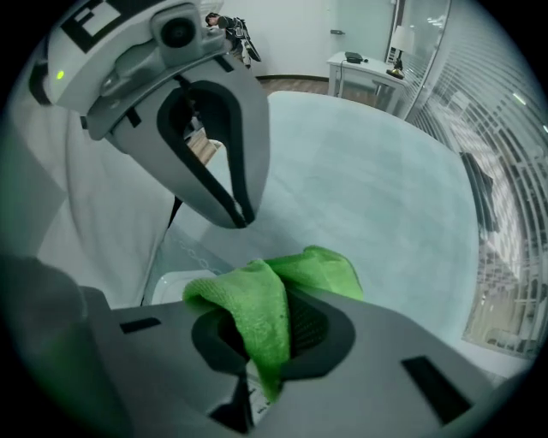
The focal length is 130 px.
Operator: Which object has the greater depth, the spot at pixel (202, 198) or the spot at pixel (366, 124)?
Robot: The spot at pixel (366, 124) is more distant.
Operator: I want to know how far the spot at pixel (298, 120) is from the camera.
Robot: The spot at pixel (298, 120) sits about 242mm away.
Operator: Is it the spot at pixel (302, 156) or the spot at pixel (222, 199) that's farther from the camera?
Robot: I'd go with the spot at pixel (302, 156).
